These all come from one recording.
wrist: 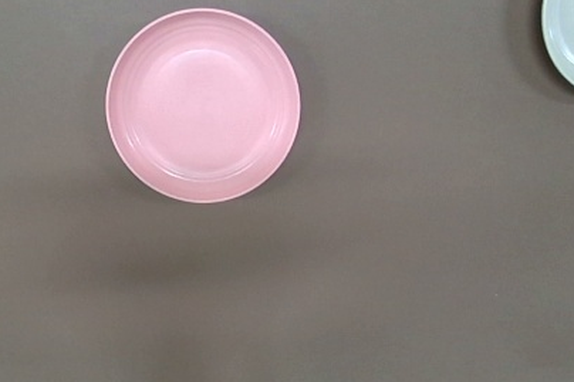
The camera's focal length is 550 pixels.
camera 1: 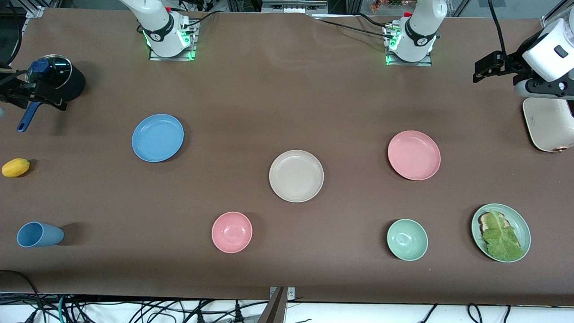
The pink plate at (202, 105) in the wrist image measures 20.0 centimeters across.
